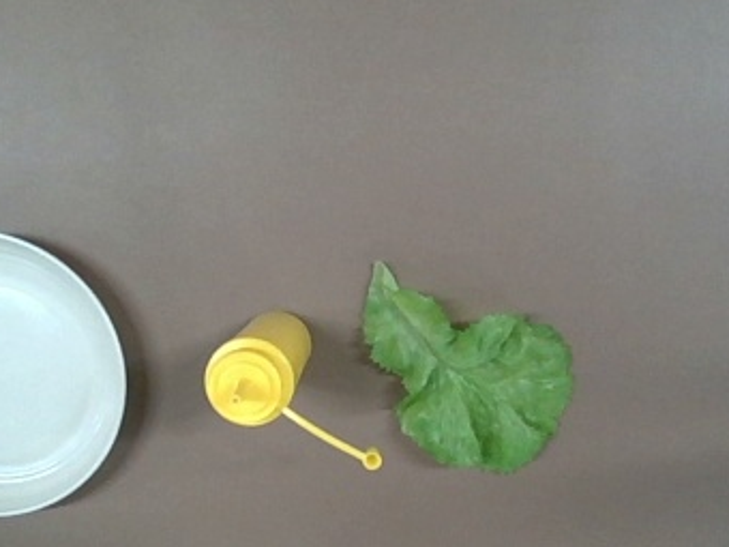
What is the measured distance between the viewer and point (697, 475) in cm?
57.9

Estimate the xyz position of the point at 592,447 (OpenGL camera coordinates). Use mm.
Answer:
(162, -124, -579)

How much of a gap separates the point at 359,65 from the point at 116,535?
0.37 metres

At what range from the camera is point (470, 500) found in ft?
1.91

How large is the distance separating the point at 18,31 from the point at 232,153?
158 mm

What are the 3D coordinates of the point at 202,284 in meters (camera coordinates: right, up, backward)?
(-0.111, -0.008, -0.572)

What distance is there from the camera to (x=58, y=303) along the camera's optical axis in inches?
22.31

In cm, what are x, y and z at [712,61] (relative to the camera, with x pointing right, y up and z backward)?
(22.8, 13.8, -55.4)

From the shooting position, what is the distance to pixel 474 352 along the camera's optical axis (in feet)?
1.81

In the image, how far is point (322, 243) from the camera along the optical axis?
56.8cm

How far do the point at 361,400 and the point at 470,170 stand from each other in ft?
0.57

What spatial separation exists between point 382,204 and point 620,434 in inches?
9.16

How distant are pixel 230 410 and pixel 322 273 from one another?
16.5 cm

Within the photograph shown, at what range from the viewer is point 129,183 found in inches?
22.29

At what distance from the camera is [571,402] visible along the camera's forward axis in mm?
576

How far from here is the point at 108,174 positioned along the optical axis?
1.856 ft

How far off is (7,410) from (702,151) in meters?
0.51

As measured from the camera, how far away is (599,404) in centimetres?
57.6
